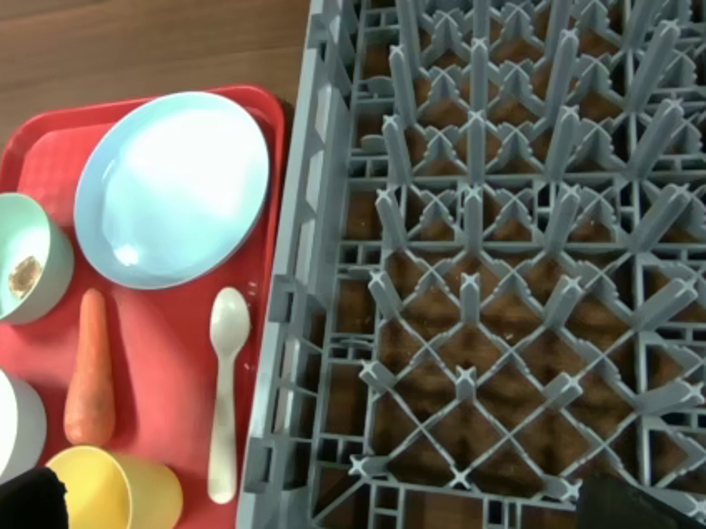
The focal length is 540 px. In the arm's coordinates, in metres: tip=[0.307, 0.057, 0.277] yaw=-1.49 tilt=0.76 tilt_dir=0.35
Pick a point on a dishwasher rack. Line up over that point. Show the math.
Dishwasher rack: at (575, 250)
Going straight down, the gripper lands at: (422, 475)
Gap right in the image ≈ 0.109 m
Gap up in the image ≈ 0.147 m
Image right, in the arm's axes = (cos(yaw), sin(yaw)) = (cos(-1.49), sin(-1.49)) = (0.081, -0.997)
Image up, in the arm's axes = (-sin(yaw), cos(yaw)) = (0.997, 0.081)
Move = gap right × image right + gap up × image up = 0.109 × (0.081, -0.997) + 0.147 × (0.997, 0.081) = (0.155, -0.097) m
Goal = tip + move = (0.307, 0.057) + (0.155, -0.097) = (0.462, -0.040) m
Distance to move = √(0.155² + (-0.097)²) = 0.183 m
Lined up before the move (within 0.02 m)? 0.183 ≥ 0.02, so no
